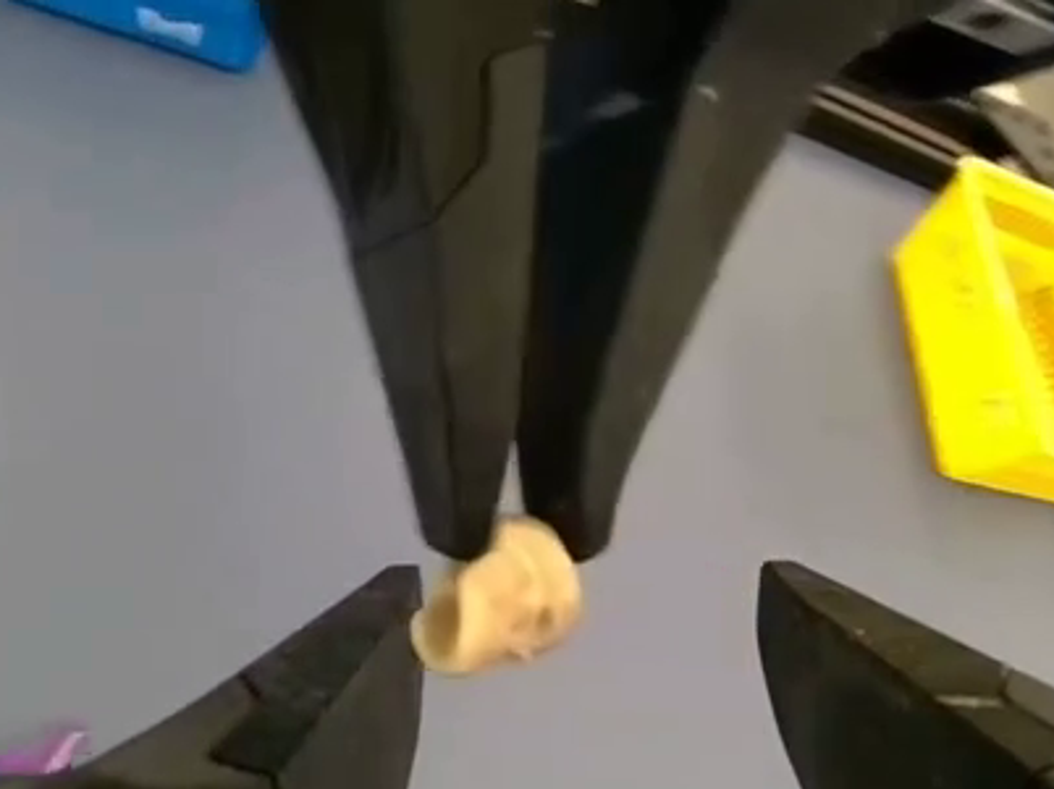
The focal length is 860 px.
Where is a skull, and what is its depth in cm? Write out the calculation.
Position in the image: (499, 598)
Opposite edges: (438, 672), (563, 548)
Size in pixels = √((563 - 438)² + (672 - 548)²) = 176 px
Real size ≈ 1.9 cm
Depth = focal length × real size / size in pixels = 860 × 1.9 / 176 = 9.3 cm
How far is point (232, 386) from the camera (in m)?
0.264
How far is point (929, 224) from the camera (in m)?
0.408
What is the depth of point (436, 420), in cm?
8.9
